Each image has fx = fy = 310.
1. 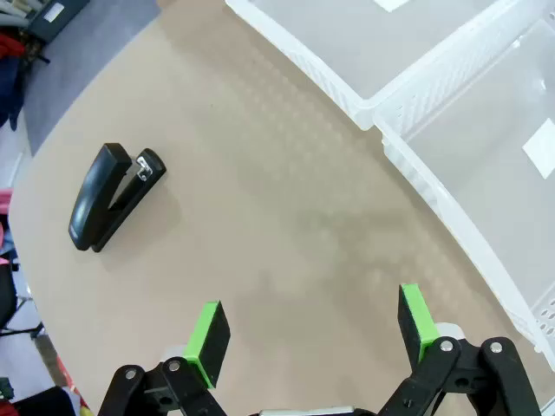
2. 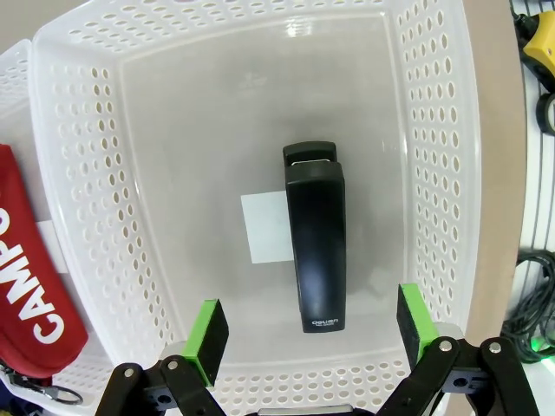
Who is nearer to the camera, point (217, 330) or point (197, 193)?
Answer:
point (217, 330)
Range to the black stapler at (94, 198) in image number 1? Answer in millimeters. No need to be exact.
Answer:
242
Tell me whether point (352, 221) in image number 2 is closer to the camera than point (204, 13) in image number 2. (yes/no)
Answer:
no
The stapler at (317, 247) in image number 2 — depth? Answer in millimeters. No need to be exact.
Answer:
162
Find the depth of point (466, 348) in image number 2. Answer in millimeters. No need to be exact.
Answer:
86
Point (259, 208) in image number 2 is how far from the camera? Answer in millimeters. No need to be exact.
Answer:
209
